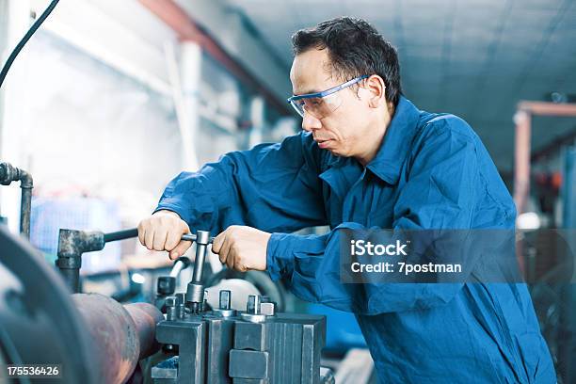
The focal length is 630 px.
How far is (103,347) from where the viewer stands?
0.69m

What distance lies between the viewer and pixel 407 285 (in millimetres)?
944

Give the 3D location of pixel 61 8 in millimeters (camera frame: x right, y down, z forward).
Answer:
(-1102, -891, 3051)

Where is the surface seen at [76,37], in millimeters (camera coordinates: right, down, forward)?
(-1079, -791, 3199)

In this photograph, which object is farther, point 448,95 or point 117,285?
point 448,95

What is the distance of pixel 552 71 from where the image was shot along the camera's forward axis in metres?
6.58

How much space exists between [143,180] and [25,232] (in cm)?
330

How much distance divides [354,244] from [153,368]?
0.35 meters

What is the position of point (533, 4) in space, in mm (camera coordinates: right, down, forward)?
(1831, -1403, 4680)

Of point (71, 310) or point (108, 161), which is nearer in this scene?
point (71, 310)

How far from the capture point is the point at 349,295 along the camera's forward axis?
972 mm

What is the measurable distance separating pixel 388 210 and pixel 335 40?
13.5 inches

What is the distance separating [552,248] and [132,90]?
2704 millimetres

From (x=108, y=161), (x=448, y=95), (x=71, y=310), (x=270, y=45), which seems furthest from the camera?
(x=448, y=95)

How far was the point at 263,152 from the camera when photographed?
150 centimetres

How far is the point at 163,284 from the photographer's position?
1298 mm

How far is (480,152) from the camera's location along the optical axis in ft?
3.68

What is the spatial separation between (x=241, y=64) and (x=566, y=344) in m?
4.32

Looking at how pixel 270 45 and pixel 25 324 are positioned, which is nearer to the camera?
pixel 25 324

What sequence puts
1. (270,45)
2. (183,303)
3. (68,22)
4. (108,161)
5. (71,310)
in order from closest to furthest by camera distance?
(71,310) < (183,303) < (68,22) < (108,161) < (270,45)

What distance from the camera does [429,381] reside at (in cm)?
113

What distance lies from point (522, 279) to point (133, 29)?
10.8 ft

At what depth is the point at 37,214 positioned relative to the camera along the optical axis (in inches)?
114
